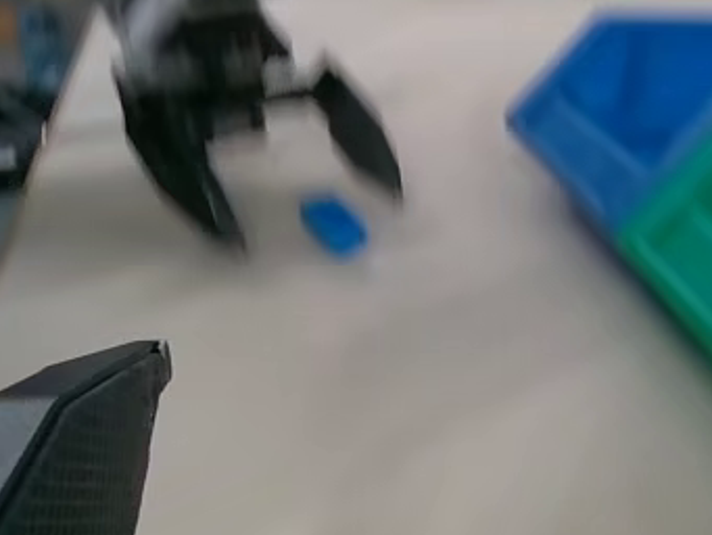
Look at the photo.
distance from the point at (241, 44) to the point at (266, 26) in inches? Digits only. 0.6
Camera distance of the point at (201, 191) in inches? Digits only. 12.2
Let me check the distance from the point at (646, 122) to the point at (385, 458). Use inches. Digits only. 9.2
